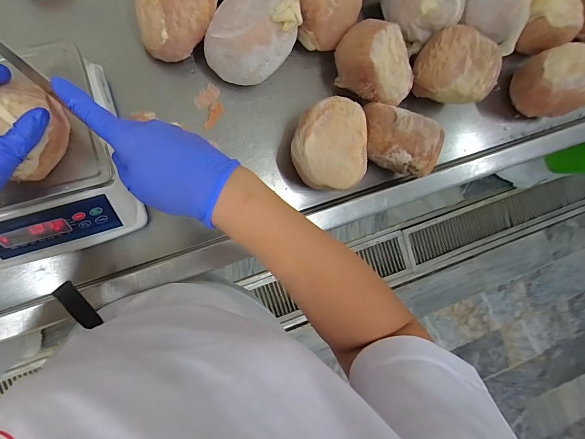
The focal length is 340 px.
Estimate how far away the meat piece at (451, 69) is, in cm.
56.9
